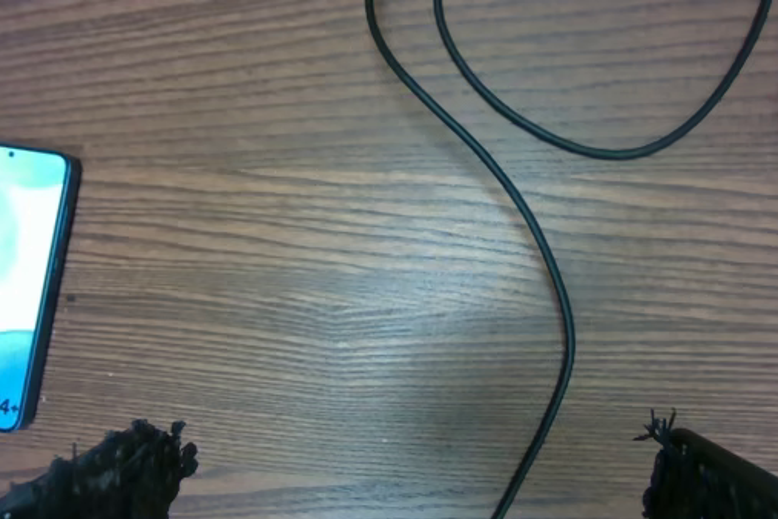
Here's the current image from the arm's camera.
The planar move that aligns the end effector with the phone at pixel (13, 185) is 0.232 meters left and 0.001 meters up.
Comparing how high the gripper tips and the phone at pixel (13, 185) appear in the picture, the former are lower.
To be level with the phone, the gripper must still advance 0.201 meters.
